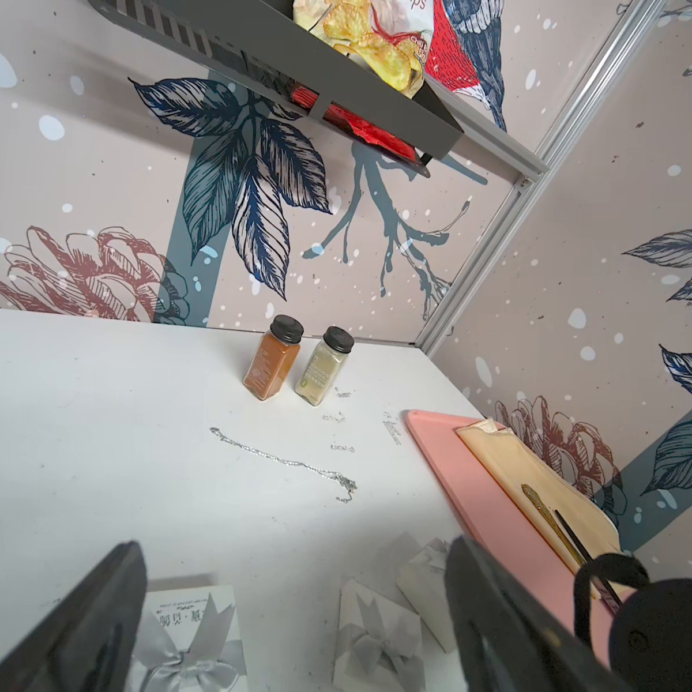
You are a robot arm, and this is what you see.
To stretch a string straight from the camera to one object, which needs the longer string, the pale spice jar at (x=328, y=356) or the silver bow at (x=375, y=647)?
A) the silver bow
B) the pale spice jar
B
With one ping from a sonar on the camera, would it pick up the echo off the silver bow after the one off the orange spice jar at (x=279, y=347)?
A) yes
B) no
B
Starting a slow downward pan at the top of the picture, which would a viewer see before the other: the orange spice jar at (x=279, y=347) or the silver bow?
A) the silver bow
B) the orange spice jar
B
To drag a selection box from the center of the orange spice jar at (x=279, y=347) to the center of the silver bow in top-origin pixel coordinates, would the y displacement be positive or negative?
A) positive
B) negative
A
